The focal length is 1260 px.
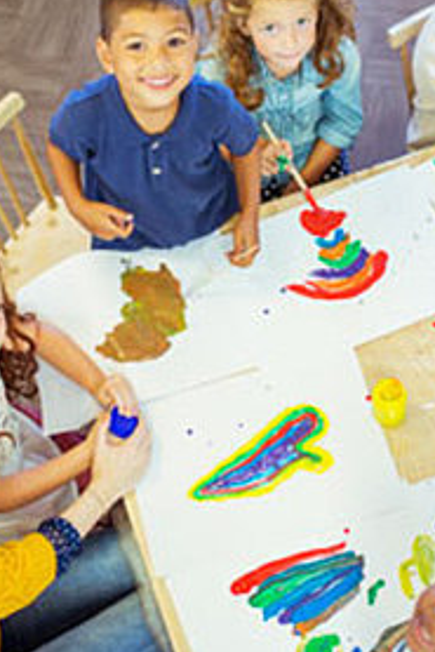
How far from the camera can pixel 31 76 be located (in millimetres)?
3204

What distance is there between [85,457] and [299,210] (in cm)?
55

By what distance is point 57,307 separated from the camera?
2.04 m

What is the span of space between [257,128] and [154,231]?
0.86 feet

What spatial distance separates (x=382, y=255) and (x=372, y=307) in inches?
3.9

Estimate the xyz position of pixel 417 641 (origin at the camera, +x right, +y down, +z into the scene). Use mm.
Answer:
(244, 384, 1557)

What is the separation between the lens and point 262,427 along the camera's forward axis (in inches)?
73.8

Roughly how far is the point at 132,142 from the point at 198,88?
0.14 m

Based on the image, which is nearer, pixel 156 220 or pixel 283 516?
pixel 283 516

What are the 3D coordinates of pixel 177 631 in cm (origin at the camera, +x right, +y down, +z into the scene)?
(-5, 41, 172)

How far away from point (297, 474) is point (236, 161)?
598mm

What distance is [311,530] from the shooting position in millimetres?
1790

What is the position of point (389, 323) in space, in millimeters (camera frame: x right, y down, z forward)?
(268, -4, 1964)

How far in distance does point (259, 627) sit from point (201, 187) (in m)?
0.82

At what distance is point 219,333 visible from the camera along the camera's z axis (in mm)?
1982

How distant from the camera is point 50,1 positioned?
3321 mm

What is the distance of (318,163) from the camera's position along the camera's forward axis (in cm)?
241

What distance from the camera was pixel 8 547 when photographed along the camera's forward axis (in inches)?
73.2

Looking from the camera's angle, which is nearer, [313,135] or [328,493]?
[328,493]

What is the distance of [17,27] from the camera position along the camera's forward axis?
3.29m

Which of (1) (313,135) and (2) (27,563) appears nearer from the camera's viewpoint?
(2) (27,563)
